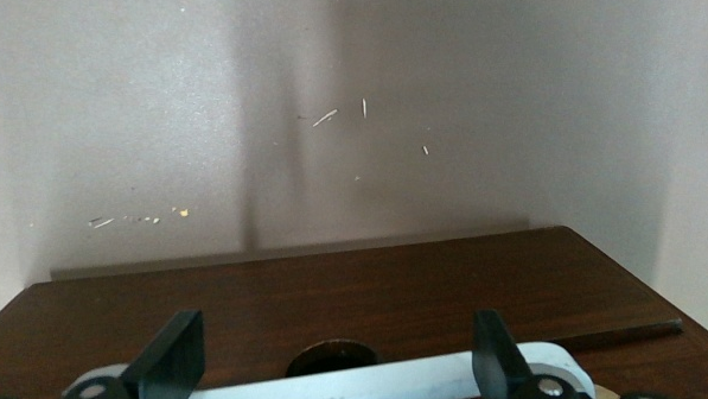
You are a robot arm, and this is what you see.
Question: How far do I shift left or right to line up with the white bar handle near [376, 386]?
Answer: Looks like 1.3 cm right.

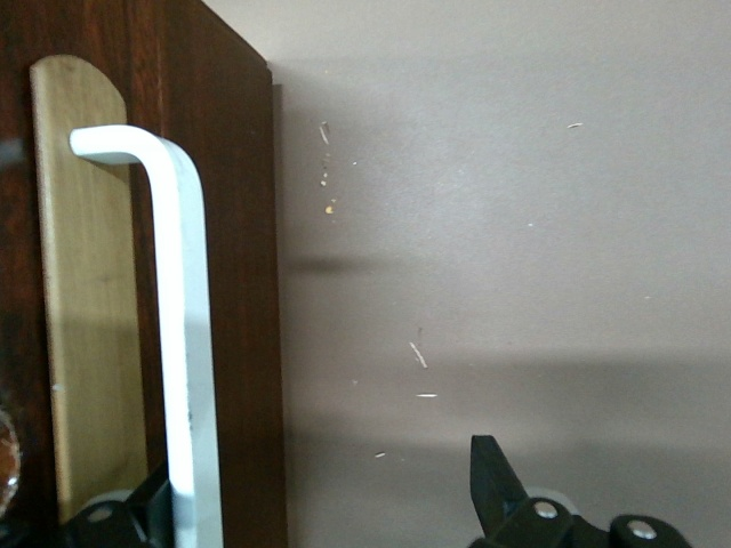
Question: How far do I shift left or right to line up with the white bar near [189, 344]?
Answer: Looks like 3.8 cm left.

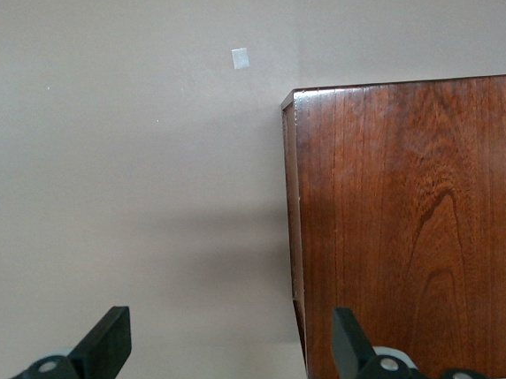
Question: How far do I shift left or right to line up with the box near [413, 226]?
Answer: Looks like 18.2 cm right.

